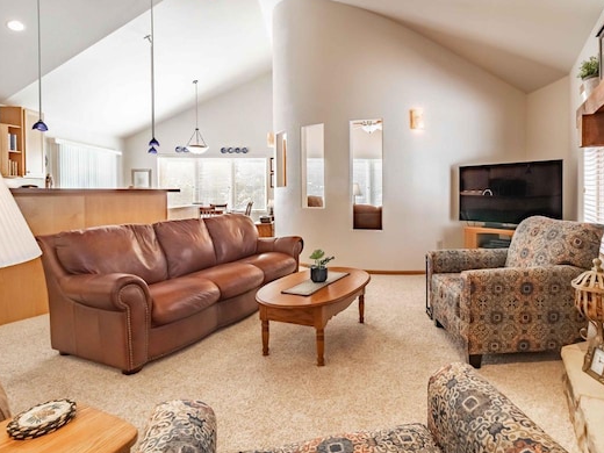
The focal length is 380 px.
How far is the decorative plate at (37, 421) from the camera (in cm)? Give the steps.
Endpoints: (6, 431), (77, 407)
Physical span ≈ 22.2 cm
Apparent span = √((77 - 6)² + (431 - 407)²) = 75 px
Depth = focal length × physical span / apparent span = 380 × 22.2 / 75 = 112.5 cm
